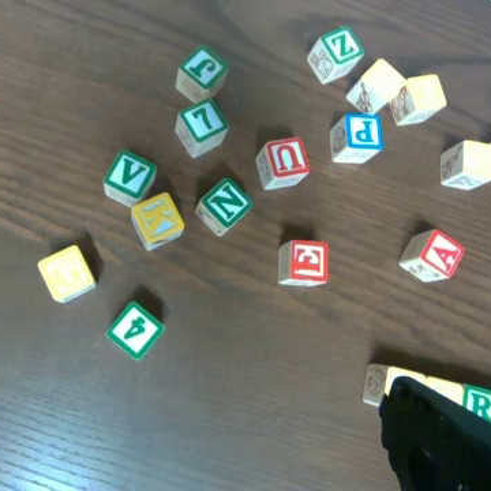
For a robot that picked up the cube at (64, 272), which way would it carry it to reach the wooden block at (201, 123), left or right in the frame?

right

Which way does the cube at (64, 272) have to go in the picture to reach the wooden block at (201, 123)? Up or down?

up

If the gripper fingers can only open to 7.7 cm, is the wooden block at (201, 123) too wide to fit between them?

No.

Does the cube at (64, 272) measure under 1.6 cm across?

No.

